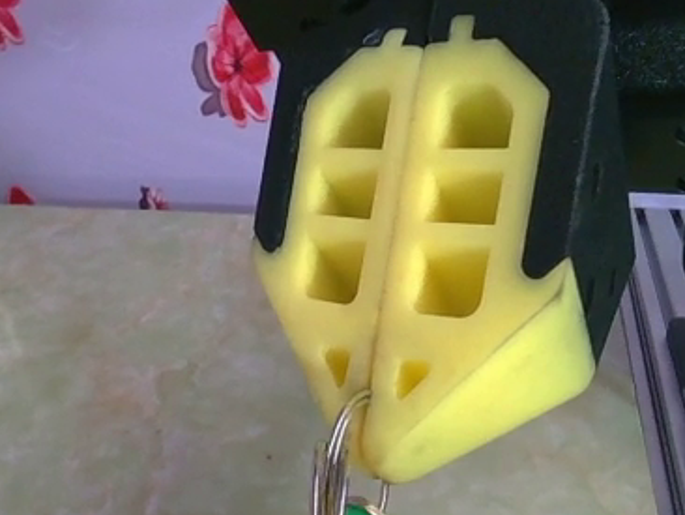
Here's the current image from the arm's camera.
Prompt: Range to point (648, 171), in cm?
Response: 15.1 centimetres

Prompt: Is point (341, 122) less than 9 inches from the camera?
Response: yes

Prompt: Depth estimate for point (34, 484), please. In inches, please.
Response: 15.1 inches

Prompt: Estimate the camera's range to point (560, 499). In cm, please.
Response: 36.2 centimetres

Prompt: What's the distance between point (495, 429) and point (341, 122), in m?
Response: 0.054 metres

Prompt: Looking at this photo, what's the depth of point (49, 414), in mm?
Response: 440 millimetres

